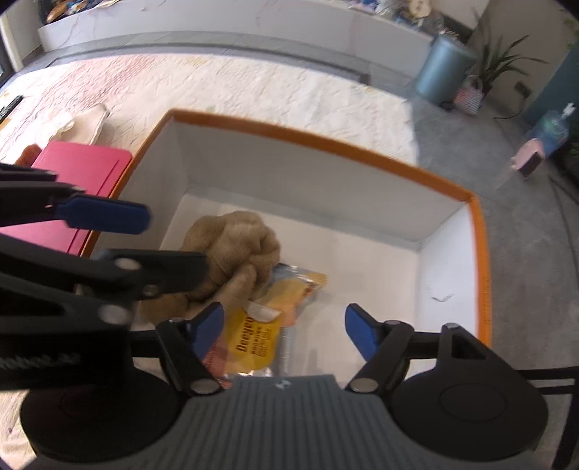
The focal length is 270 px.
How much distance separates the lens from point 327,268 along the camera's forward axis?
277 millimetres

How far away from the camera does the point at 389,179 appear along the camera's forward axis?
0.22 m

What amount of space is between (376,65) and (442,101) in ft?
1.44

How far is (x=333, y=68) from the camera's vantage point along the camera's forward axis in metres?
1.19

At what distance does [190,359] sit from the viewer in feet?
0.22

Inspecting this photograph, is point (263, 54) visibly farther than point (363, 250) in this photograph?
Yes

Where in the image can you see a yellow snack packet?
(261, 332)

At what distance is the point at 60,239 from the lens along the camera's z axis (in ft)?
0.45

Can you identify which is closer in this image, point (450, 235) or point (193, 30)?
point (450, 235)

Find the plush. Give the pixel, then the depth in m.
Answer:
[235,260], 0.192 m

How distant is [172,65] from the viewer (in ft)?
1.35

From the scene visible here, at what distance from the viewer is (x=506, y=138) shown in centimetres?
124.8

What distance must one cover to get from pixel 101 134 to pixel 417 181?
426mm

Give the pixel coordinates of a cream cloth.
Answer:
(86, 119)

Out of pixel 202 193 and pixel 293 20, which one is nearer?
pixel 202 193

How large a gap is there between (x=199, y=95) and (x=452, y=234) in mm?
402

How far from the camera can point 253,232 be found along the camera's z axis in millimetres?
197

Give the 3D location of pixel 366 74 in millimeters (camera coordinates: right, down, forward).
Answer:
(434, -928, 1206)

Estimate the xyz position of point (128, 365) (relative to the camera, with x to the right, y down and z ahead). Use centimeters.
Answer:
(-4.5, 3.4, 6.2)

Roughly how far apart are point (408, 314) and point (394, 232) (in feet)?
0.31
